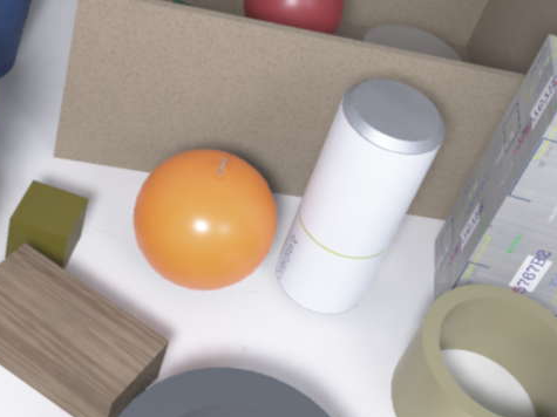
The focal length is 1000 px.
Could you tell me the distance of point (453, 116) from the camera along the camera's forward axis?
573 millimetres

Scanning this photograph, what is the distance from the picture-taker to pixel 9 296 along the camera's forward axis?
0.477 meters

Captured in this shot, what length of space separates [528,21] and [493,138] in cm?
15.5

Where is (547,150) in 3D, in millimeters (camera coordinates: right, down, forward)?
(131, -28, 480)

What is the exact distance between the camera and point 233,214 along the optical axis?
19.79 inches

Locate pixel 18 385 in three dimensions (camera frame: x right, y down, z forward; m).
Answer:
(-0.122, 0.083, 0.481)

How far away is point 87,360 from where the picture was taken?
0.464m

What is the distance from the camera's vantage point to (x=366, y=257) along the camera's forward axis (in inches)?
20.54

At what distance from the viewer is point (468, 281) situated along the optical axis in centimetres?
55.1

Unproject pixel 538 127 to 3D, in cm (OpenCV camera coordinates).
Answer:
(12.8, -4.0, 48.4)

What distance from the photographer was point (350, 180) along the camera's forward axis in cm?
48.5

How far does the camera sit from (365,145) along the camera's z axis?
1.538 ft

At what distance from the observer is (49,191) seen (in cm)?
52.7
